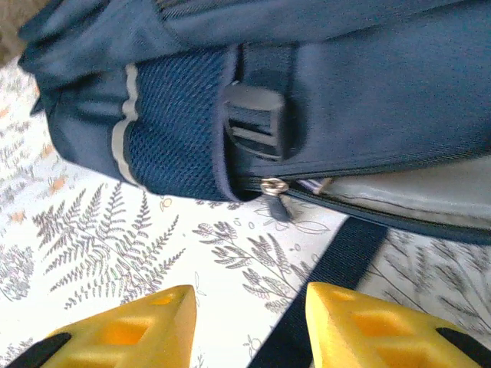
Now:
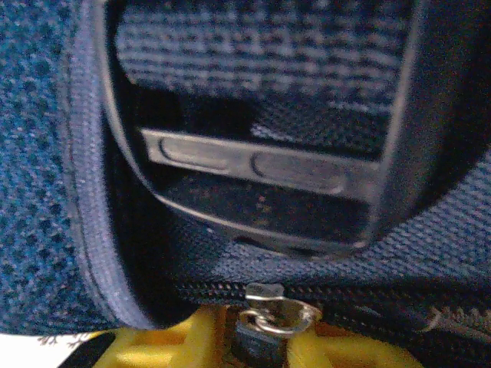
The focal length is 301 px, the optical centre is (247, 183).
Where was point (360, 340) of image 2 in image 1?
on the gripper
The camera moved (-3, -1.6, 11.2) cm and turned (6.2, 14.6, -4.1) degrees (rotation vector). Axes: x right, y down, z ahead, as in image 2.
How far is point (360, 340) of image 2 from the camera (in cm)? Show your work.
In image 1: it moves with the camera, so can't triangulate
Depth ≈ 5.9 cm
